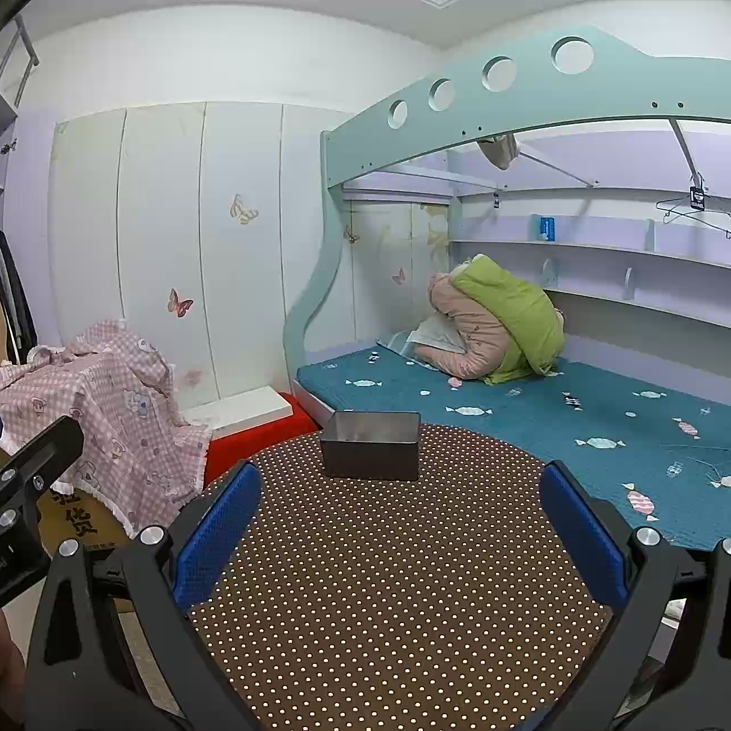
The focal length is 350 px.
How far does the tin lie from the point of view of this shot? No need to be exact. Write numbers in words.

four hundred eighty-one millimetres

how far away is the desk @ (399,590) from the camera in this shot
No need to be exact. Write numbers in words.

three hundred thirteen millimetres

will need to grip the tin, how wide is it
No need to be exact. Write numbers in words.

one hundred forty-four millimetres

